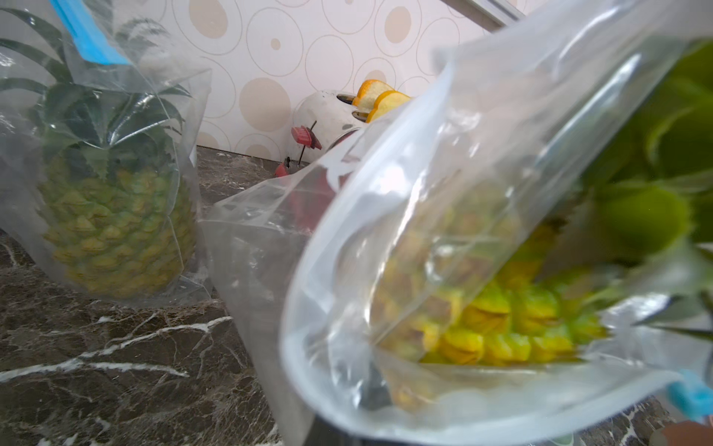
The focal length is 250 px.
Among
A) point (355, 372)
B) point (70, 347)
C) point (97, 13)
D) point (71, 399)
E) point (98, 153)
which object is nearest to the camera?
point (355, 372)

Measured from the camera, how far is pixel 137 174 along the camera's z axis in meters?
0.185

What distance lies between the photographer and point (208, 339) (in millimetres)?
270

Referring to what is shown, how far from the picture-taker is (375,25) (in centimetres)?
50.4

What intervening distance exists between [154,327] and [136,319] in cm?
2.0

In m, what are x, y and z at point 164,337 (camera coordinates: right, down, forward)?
(-0.194, 0.110, 0.256)

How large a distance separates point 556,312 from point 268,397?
262mm

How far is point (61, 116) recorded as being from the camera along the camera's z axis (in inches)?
5.73

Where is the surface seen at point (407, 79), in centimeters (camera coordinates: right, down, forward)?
(13.0, -31.9, 59.4)

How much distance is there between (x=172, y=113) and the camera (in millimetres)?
171

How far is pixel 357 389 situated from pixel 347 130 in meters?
0.333

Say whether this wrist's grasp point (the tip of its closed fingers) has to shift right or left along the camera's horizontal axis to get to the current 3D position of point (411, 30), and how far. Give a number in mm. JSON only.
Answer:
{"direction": "right", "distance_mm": 122}

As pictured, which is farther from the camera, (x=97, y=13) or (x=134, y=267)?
(x=134, y=267)

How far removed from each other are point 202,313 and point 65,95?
0.718ft

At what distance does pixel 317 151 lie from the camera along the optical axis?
383 mm

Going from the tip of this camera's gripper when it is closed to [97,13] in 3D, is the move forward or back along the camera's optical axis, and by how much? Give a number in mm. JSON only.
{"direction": "forward", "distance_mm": 31}

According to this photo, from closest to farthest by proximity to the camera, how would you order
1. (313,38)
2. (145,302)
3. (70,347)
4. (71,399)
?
1. (71,399)
2. (70,347)
3. (145,302)
4. (313,38)

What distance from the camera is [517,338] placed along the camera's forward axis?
8.8 centimetres

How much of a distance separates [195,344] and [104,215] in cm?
14.4

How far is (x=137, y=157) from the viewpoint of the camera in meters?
0.173

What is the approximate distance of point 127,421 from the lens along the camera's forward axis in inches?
8.10

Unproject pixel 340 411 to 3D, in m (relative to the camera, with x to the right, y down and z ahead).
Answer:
(-0.003, 0.047, 0.066)

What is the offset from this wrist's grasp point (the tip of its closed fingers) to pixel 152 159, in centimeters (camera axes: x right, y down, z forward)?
(-14.7, -9.4, 8.7)

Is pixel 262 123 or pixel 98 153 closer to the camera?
pixel 98 153

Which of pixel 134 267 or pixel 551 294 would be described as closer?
pixel 551 294

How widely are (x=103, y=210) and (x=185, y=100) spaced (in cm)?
10.7

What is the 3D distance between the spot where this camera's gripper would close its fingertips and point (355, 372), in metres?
0.016
